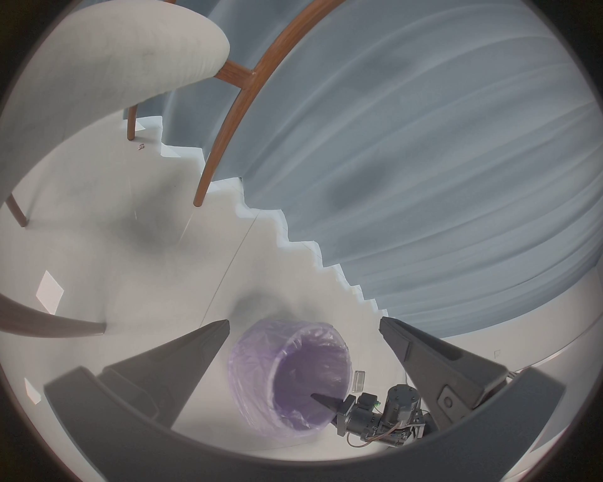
Input: Estimate the true distance between point (384, 382) and point (370, 244). Use inches.
Output: 41.9
Input: Quick one: point (334, 237) or point (206, 211), which is farther out from the camera?
Output: point (334, 237)
Input: Can you tell if point (293, 235) is more than 46 in away from the camera?
Output: nope
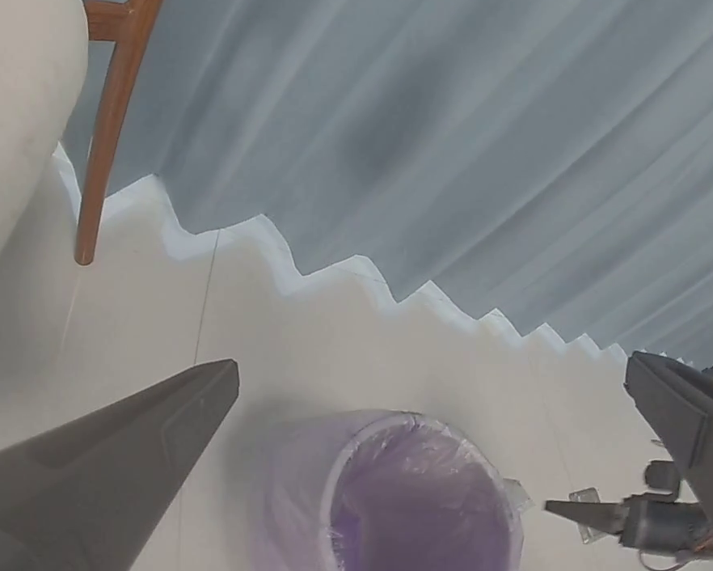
Input: Estimate the true distance between point (705, 311) and point (657, 57). Use inches.
Output: 44.1
Input: Quick one: point (646, 124) or point (80, 223), which is farther out from the camera?
Output: point (646, 124)
Input: Can you tell if point (657, 57) is more than 30 in away from the camera?
Output: nope
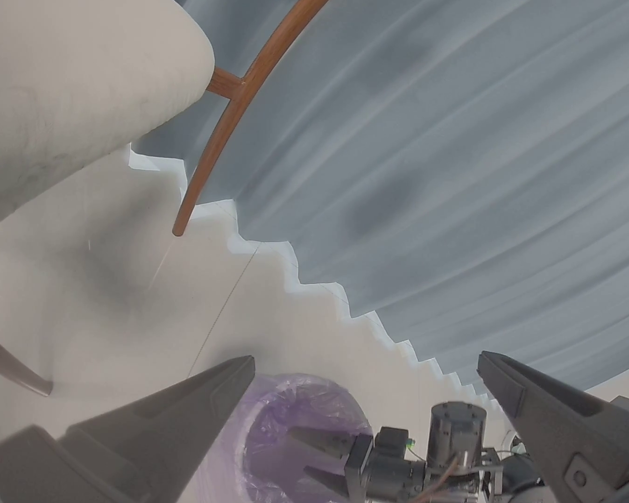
Input: Estimate the true distance between point (476, 194) and point (401, 114). Use inches.
Output: 11.1
Input: Quick one: point (476, 194) or point (401, 114), which is farther out from the camera?
Output: point (476, 194)
Input: Can you tell if point (512, 388) is more than 4 in away from the camera?
Output: nope
